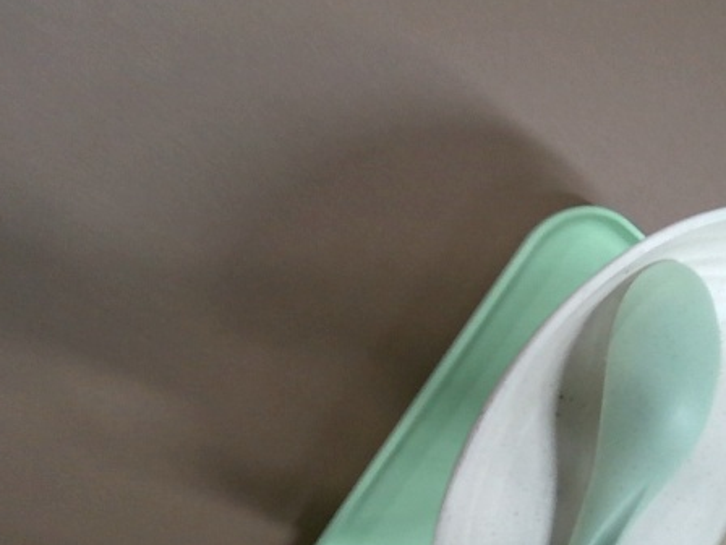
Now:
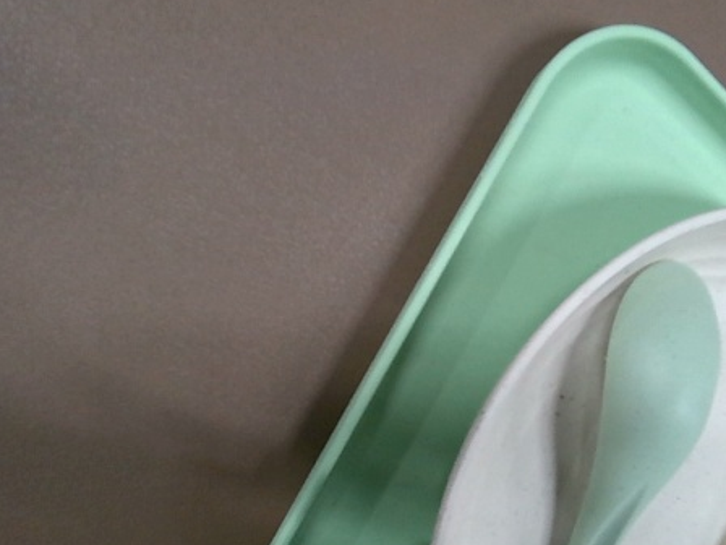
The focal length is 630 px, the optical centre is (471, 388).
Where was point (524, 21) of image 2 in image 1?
[524, 196]
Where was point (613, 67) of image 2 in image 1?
[577, 223]
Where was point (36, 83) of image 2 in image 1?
[257, 243]
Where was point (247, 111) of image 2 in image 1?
[361, 252]
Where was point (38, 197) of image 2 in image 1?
[251, 299]
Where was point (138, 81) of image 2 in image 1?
[307, 240]
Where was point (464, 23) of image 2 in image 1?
[487, 199]
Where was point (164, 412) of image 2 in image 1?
[302, 411]
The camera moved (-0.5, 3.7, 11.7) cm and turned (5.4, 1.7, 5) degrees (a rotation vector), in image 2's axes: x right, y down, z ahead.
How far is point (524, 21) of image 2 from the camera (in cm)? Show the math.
In image 1: (524, 196)
Lens distortion: small
Corrected for the turn = (524, 196) rotated by (-5.4, -1.7, -5) degrees = (490, 257)
Parallax in y = 257 - 21 = 236 px
Pixels from centre = 257 - 388 = -131 px
Depth = (focal length * move down - pixels from centre * move ahead) / parallax = (630 * 3.7 - (-131) * 11.7) / 236 = (2331 - (-1532.7)) / 236 = 3863.7 / 236 = 16.4 cm
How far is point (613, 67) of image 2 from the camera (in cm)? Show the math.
In image 1: (577, 223)
Lens distortion: small
Corrected for the turn = (577, 223) rotated by (-5.4, -1.7, -5) degrees = (544, 278)
Parallax in y = 278 - 67 = 211 px
Pixels from centre = 278 - 388 = -110 px
Depth = (focal length * move down - pixels from centre * move ahead) / parallax = (630 * 3.7 - (-110) * 11.7) / 211 = (2331 - (-1287)) / 211 = 3618 / 211 = 17.1 cm
